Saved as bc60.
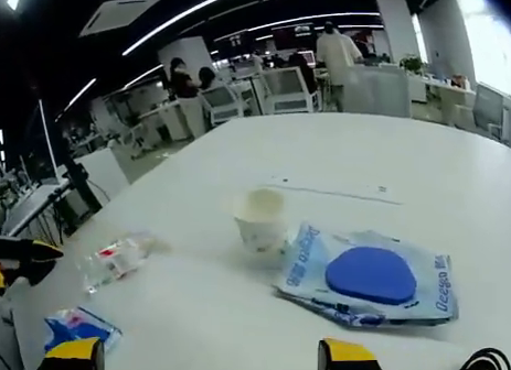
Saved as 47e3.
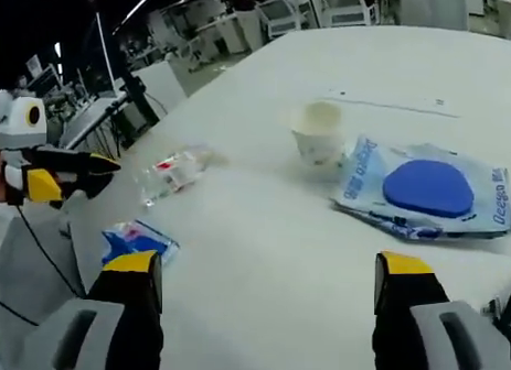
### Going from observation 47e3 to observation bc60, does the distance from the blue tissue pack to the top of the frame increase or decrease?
increase

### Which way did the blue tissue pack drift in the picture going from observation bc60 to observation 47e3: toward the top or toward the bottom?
toward the top

